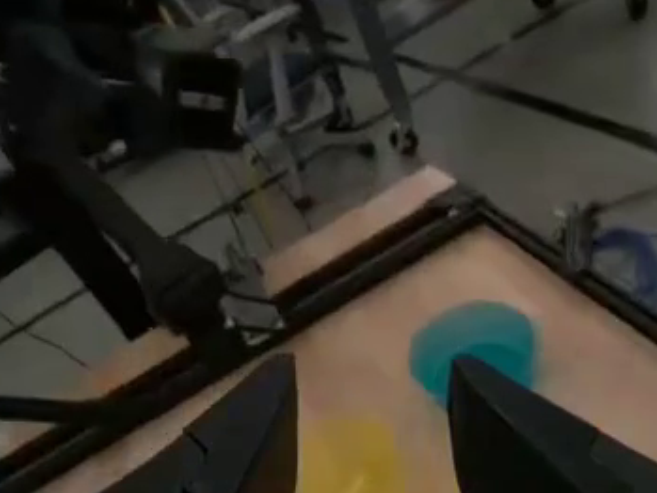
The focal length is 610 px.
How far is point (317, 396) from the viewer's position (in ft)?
2.170

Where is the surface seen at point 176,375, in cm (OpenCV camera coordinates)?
(-19.5, 16.5, 76.9)

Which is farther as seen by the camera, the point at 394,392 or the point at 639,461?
the point at 394,392

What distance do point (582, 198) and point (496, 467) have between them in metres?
2.082

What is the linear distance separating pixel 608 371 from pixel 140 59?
1.522 ft

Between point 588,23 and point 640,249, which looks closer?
point 640,249

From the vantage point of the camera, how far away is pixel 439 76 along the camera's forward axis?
321.0cm

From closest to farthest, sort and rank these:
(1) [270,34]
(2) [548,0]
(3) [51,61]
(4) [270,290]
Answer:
(3) [51,61] < (4) [270,290] < (1) [270,34] < (2) [548,0]

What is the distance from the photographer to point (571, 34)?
2.972 meters

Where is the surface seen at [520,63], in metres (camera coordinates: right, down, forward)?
(0.899, -0.859, 2.955)

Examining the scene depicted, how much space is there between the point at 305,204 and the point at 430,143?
0.594 meters

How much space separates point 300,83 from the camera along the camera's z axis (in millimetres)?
2499

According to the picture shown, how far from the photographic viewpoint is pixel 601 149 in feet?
7.098

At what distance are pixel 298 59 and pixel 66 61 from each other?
227.6 centimetres

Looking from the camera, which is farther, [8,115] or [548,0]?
[548,0]

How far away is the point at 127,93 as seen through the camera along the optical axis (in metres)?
0.391

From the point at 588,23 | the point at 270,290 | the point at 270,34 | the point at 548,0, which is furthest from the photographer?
the point at 548,0

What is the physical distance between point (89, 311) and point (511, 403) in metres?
2.617

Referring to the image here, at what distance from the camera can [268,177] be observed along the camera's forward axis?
289.1cm

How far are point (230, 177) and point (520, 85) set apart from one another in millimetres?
1423

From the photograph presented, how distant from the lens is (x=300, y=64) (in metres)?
2.529

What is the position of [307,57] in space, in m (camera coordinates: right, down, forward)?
(-0.088, -0.775, 2.564)

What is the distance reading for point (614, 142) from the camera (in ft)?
7.135
